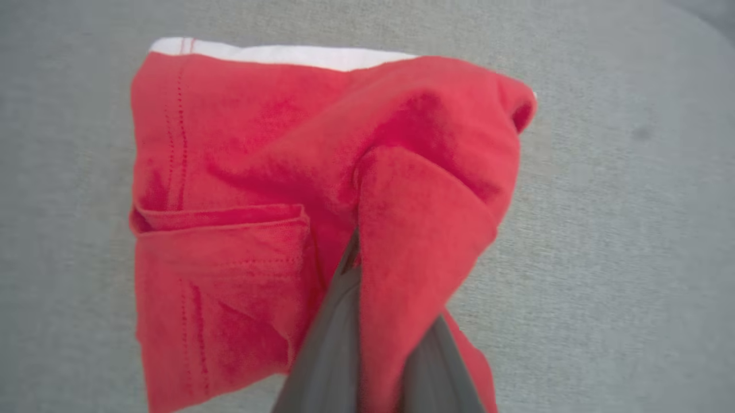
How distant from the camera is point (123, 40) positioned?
0.17 meters

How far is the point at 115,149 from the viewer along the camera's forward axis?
0.15 metres

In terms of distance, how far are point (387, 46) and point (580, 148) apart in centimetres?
14.0

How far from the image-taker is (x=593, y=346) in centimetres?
15.7

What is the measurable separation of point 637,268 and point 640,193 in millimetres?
48

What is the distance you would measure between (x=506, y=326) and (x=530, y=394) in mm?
38

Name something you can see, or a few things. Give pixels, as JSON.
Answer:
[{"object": "red shorts", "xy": [241, 189]}]

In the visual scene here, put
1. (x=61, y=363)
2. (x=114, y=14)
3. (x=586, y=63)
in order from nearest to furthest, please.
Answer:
(x=61, y=363) < (x=114, y=14) < (x=586, y=63)

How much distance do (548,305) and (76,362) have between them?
251 millimetres

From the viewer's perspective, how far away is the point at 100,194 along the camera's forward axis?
148mm

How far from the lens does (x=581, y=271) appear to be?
164 mm

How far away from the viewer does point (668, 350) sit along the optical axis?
0.533ft

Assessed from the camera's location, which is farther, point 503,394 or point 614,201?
point 614,201

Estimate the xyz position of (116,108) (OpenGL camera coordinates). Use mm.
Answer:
(-143, 55, -157)

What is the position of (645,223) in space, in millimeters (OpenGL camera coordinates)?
(176, -12, -176)

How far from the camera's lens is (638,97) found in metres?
0.20

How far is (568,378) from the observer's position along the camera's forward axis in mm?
153

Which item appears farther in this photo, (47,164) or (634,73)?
(634,73)
